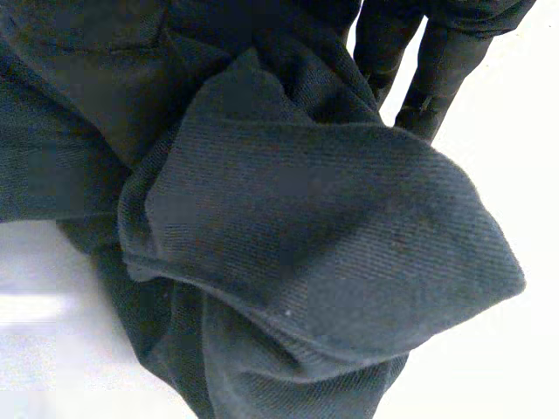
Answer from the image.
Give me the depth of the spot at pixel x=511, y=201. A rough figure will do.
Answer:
around 20 inches
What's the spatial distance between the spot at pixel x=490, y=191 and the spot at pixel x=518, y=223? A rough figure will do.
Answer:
around 2 inches
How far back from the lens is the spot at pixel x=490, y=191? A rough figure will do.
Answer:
around 20 inches
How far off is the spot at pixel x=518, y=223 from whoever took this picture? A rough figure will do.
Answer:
around 20 inches
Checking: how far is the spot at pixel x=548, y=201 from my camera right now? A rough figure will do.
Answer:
around 19 inches
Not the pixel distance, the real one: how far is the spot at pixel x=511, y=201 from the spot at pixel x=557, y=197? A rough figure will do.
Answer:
around 2 inches
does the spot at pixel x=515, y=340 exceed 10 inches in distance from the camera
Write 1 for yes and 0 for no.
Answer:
1
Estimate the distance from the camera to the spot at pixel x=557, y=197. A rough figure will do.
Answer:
around 19 inches
